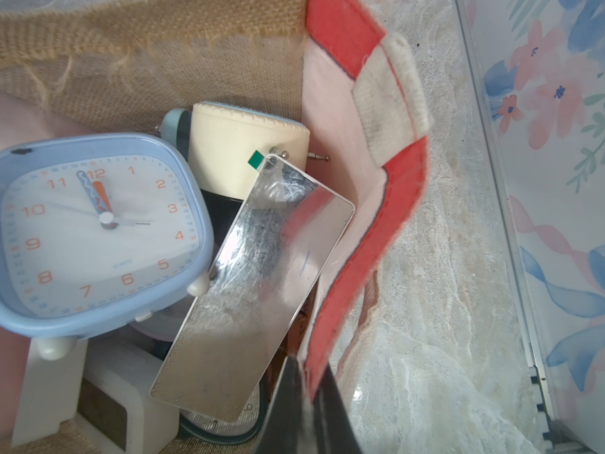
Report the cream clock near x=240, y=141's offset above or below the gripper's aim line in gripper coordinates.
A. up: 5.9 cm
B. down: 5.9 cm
A

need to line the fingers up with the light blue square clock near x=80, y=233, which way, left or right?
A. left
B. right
A

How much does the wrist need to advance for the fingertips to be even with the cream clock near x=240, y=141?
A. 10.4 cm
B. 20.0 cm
A

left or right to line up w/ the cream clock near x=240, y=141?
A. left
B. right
A

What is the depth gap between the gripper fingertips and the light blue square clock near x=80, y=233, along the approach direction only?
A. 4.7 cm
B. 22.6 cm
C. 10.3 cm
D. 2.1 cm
A

